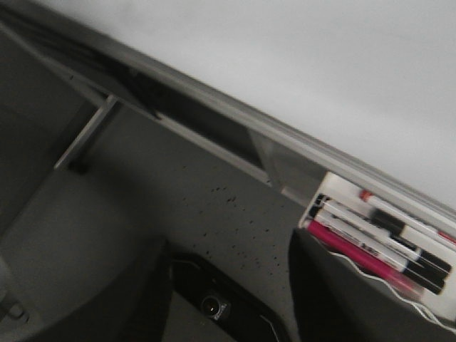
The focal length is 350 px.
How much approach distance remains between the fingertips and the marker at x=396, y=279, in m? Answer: 0.198
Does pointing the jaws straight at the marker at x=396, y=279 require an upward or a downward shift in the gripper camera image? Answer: down
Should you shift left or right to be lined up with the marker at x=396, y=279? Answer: right
